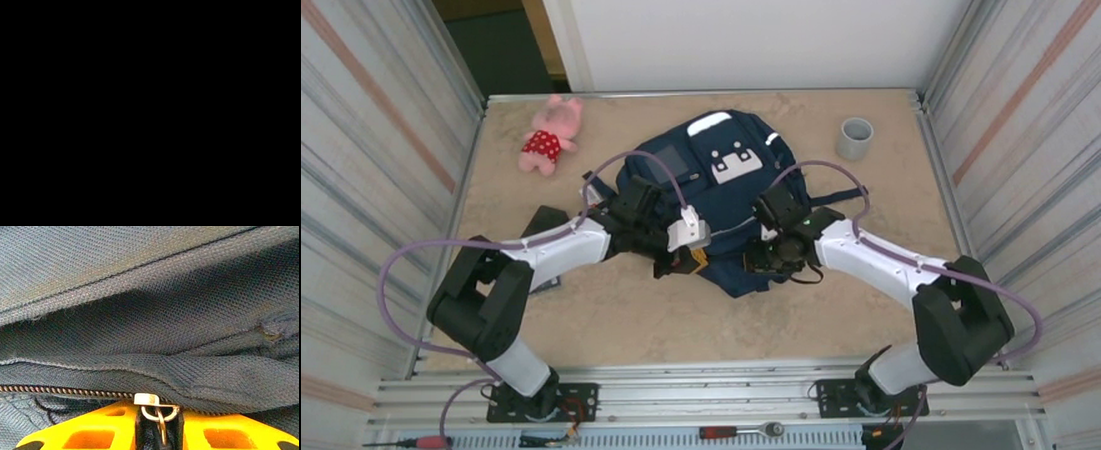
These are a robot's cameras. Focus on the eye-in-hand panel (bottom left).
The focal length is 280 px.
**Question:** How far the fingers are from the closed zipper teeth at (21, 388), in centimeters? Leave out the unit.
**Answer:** 4

